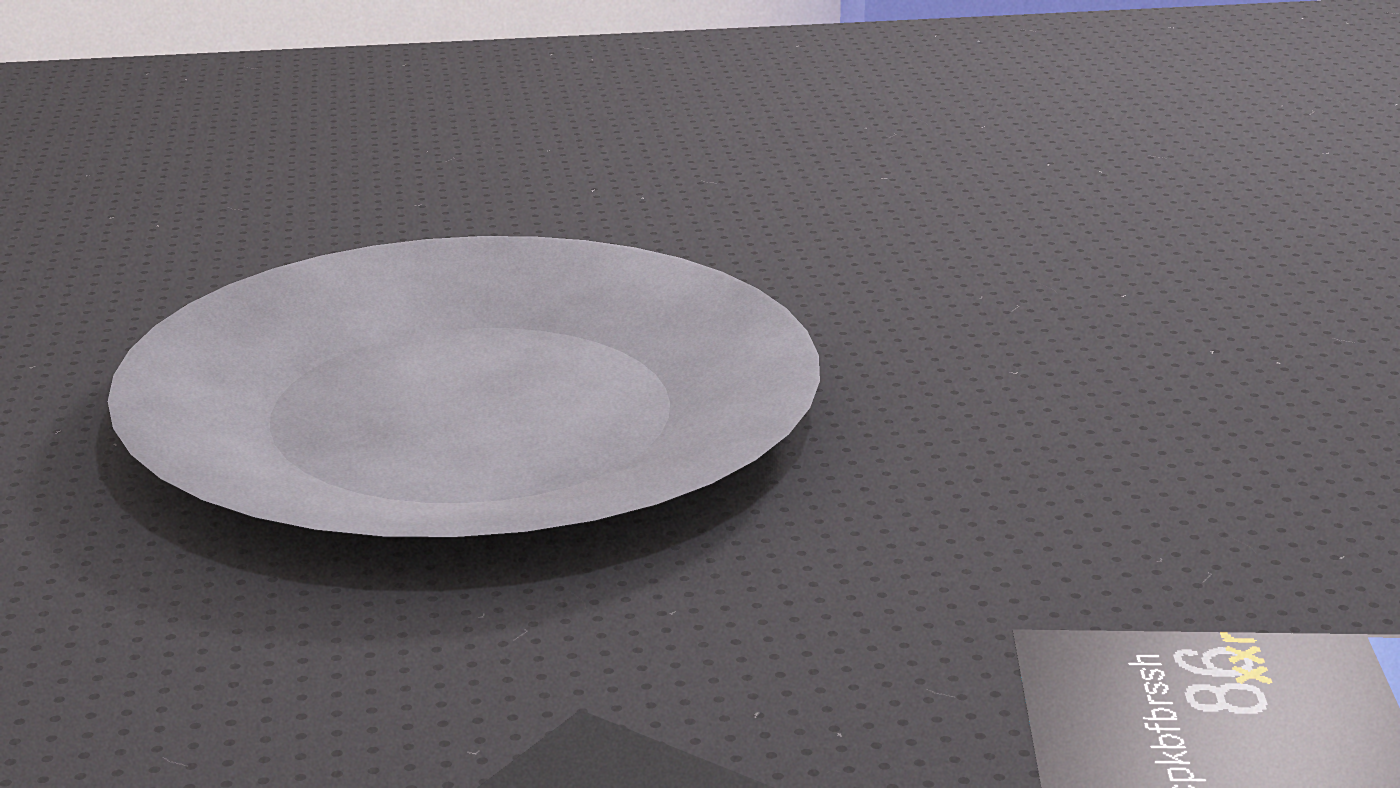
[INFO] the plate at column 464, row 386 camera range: 27 inches.
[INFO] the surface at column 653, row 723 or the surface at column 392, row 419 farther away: The surface at column 392, row 419.
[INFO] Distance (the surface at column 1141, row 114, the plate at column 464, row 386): 15 inches.
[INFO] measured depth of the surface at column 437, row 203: 33 inches.
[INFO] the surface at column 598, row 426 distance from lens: 26 inches.
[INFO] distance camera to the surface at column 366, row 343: 28 inches.
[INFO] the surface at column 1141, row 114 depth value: 37 inches.
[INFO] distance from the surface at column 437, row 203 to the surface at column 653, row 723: 14 inches.
